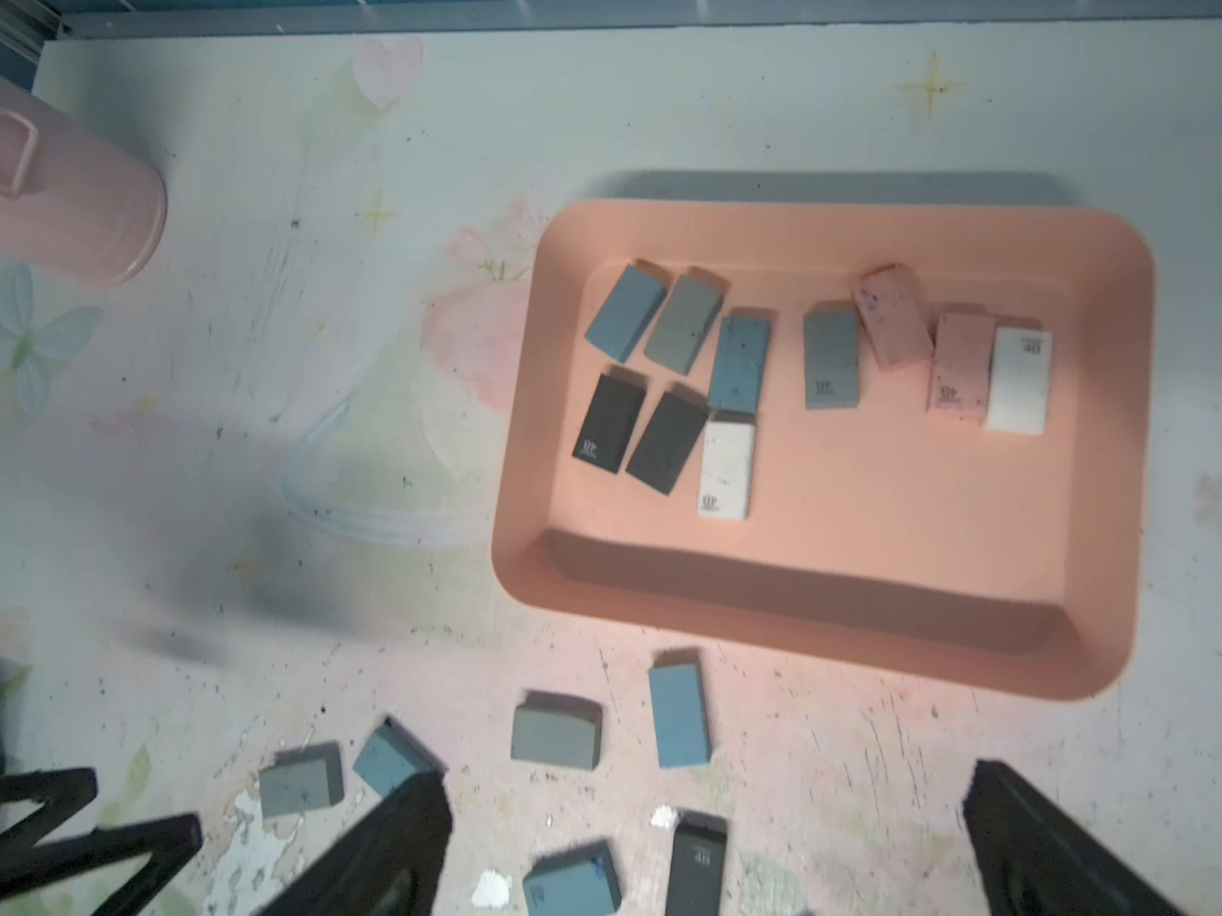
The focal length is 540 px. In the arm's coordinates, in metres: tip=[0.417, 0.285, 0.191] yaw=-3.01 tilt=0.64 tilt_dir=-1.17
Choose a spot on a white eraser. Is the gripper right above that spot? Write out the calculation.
White eraser: at (727, 470)
Spot straight below the gripper: (763, 650)
Error right in the picture ≈ -0.018 m
Error up in the picture ≈ 0.081 m
Picture right, in the arm's axes = (cos(yaw), sin(yaw)) = (cos(-3.01), sin(-3.01)) = (-0.991, -0.131)
Picture up, in the arm's axes = (-sin(yaw), cos(yaw)) = (0.131, -0.991)
Move = error right * picture right + error up * picture up = -0.018 * (-0.991, -0.131) + 0.081 * (0.131, -0.991) = (0.028, -0.078) m
Target = tip + move = (0.417, 0.285) + (0.028, -0.078) = (0.445, 0.207) m
Distance to move = sqrt(0.028^2 + (-0.078)^2) = 0.083 m
Lined up (within 0.02 m)? 0.083 >= 0.02, so no
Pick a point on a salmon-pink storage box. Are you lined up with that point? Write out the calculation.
Salmon-pink storage box: at (1116, 449)
Spot straight below the gripper: (763, 650)
Error right in the picture ≈ 0.149 m
Error up in the picture ≈ 0.083 m
Picture right, in the arm's axes = (cos(yaw), sin(yaw)) = (cos(-3.01), sin(-3.01)) = (-0.991, -0.131)
Picture up, in the arm's axes = (-sin(yaw), cos(yaw)) = (0.131, -0.991)
Move = error right * picture right + error up * picture up = 0.149 * (-0.991, -0.131) + 0.083 * (0.131, -0.991) = (-0.137, -0.102) m
Target = tip + move = (0.417, 0.285) + (-0.137, -0.102) = (0.280, 0.183) m
Distance to move = sqrt((-0.137)^2 + (-0.102)^2) = 0.171 m
Lined up (within 0.02 m)? 0.171 >= 0.02, so no
